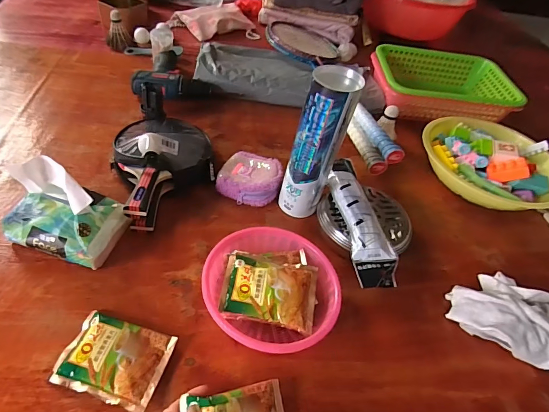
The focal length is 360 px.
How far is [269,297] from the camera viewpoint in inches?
17.12

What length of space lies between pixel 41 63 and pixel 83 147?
1.161 ft

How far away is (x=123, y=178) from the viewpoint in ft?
1.898

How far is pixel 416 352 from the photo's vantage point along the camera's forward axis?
0.479 metres

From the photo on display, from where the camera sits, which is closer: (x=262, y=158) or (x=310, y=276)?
(x=310, y=276)

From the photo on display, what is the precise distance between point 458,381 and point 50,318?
1.671 feet

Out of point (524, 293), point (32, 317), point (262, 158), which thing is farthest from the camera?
point (262, 158)

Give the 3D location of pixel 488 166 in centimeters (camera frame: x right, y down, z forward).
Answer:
(39.0, -7.3, 70.5)

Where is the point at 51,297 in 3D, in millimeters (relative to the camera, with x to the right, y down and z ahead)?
(-284, 117, 433)

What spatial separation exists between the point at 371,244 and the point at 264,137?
1.139 feet

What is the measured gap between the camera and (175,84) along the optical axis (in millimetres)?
745

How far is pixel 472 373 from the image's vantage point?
482 mm

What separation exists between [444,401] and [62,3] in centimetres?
131.9

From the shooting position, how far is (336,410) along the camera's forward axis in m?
0.414

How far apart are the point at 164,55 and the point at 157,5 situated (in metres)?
0.405

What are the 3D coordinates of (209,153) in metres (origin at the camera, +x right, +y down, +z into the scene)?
(-0.112, -0.090, 0.609)

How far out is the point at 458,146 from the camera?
684 millimetres

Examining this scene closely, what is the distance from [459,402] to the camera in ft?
1.480

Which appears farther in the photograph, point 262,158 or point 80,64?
point 80,64

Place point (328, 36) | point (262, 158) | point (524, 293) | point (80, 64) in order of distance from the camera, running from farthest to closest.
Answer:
1. point (328, 36)
2. point (80, 64)
3. point (262, 158)
4. point (524, 293)

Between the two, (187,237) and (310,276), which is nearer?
(310,276)

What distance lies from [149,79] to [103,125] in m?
0.143

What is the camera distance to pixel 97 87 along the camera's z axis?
0.773 m
